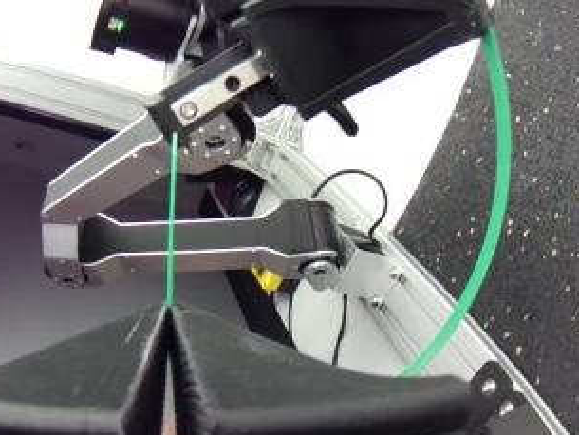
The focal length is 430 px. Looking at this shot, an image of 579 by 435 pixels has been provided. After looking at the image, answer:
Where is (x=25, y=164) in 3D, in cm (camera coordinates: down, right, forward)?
(-34.7, -170.4, 242.4)

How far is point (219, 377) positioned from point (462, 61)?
53.9 centimetres

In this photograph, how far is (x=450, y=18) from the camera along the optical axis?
4.02 inches

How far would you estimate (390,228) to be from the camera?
1.832ft

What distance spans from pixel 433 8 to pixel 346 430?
10.4cm

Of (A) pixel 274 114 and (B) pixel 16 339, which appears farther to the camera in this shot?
(B) pixel 16 339

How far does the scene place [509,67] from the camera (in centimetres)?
42.0

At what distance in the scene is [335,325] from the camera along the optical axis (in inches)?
23.58

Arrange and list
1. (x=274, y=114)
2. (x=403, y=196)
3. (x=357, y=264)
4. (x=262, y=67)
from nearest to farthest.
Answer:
1. (x=262, y=67)
2. (x=357, y=264)
3. (x=403, y=196)
4. (x=274, y=114)

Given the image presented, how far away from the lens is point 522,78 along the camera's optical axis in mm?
403

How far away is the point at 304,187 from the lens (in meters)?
0.694

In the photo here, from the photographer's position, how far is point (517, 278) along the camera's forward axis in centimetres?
37.6

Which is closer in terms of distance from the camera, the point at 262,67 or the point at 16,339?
the point at 262,67

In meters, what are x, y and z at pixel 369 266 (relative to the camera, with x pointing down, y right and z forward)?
(0.055, 0.092, 0.482)

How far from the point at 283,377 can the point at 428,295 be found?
1.362 feet

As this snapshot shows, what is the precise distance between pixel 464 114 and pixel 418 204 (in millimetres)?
119

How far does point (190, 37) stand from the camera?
0.231m

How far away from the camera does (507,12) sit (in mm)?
423

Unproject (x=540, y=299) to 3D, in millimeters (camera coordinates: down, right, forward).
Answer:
(75, 239, 349)

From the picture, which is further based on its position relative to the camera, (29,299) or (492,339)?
(29,299)

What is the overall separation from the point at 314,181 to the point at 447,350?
0.357m

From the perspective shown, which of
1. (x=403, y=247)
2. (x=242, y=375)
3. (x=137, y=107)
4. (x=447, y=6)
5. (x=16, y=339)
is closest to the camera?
(x=242, y=375)

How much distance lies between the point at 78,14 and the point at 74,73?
106 mm
